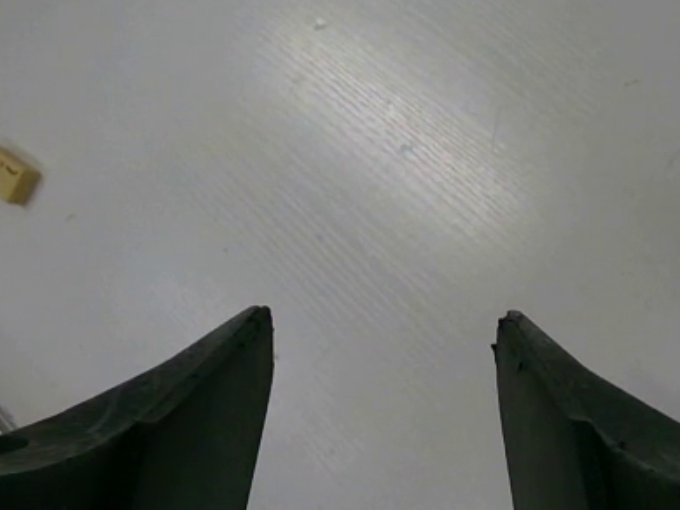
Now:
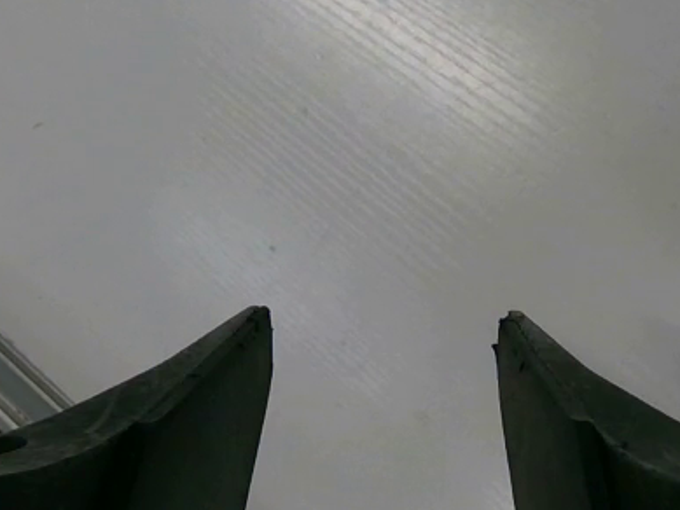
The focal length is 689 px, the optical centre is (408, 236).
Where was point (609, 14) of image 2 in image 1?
[591, 189]
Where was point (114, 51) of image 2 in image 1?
[151, 161]
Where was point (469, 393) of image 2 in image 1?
[441, 509]
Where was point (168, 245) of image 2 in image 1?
[176, 341]
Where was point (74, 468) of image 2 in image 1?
on the gripper
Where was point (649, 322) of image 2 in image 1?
hidden
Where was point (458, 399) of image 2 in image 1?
out of view
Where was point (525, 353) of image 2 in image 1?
on the gripper
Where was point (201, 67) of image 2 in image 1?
[230, 186]
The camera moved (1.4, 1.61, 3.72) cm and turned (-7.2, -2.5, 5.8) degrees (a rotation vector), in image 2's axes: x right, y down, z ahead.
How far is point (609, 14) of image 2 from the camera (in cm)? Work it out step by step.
Same point in image 1: (591, 189)
Lens distortion: small
Without the rotation = (591, 189) rotated by (7.2, 2.5, -5.8) degrees = (617, 79)
Shift in y = 79 - 14 = 65 px
Pixels from centre = 79 - 236 = -157 px
Depth = (focal length * move down - pixels from centre * move ahead) / shift = (689 * 1.61 - (-157) * 3.72) / 65 = (1109.29 - (-584.04)) / 65 = 1693.33 / 65 = 26.1 cm
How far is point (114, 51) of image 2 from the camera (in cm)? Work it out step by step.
Same point in image 1: (151, 161)
Lens distortion: small
Without the rotation = (151, 161) rotated by (7.2, 2.5, -5.8) degrees = (169, 99)
Shift in x = 169 - 114 = 55 px
Pixels from centre = 169 - 408 = -239 px
Depth = (focal length * move right - pixels from centre * move ahead) / shift = (689 * 1.4 - (-239) * 3.72) / 55 = (964.6 - (-889.08)) / 55 = 1853.68 / 55 = 33.7 cm
